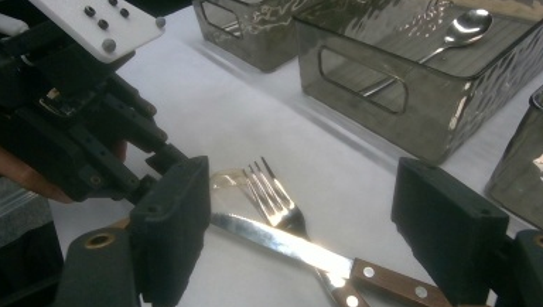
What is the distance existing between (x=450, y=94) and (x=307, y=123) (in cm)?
12.2

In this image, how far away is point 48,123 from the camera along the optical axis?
16.0 centimetres

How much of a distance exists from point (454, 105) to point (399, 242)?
91 millimetres

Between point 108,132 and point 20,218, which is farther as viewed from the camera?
point 20,218

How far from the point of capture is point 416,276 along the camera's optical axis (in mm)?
176

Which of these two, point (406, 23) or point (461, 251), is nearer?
point (461, 251)

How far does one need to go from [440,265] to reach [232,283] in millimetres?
138

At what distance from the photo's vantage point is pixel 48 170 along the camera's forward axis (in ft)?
0.532

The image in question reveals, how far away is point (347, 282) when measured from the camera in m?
0.171

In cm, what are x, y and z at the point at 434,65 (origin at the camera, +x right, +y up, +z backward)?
(16.4, 8.8, -30.6)

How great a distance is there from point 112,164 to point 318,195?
0.448 ft

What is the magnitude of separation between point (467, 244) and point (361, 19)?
0.298 m

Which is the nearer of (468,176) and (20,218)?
(468,176)

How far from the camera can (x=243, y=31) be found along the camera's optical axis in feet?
1.073

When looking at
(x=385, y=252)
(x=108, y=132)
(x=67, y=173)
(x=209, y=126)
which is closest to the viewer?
(x=67, y=173)

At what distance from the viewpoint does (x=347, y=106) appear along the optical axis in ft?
0.866

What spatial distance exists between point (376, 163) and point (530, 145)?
0.095 metres

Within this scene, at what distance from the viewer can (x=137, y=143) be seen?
22.5 cm

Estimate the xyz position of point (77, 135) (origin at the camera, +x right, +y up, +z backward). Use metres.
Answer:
(-0.107, 0.010, -0.169)

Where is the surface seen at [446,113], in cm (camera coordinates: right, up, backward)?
(11.1, 2.5, -19.3)

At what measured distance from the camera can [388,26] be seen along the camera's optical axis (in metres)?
0.349

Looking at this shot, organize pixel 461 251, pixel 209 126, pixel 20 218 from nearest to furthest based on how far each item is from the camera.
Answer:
pixel 461 251 → pixel 209 126 → pixel 20 218

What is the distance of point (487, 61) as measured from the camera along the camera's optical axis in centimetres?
29.9
